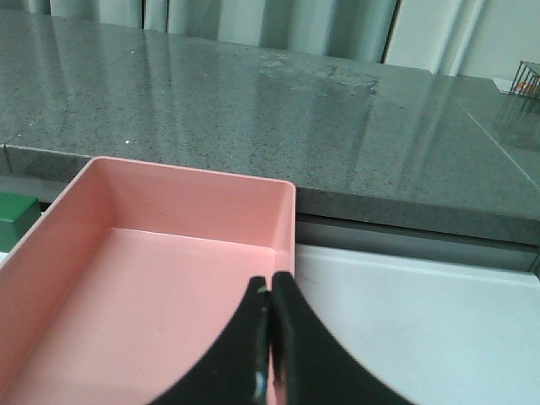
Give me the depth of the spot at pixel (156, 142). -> Looks like 21.5 in.
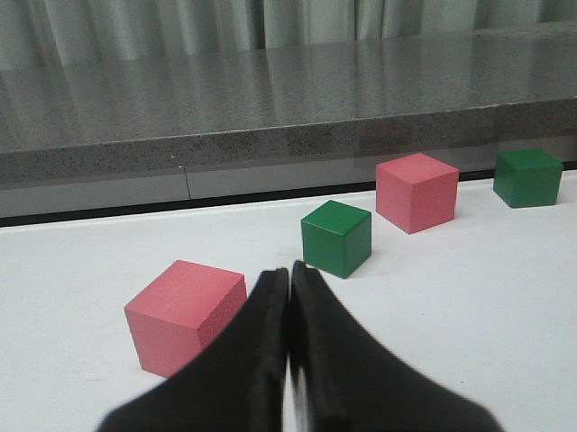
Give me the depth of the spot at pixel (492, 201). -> Looks like 20.2 in.
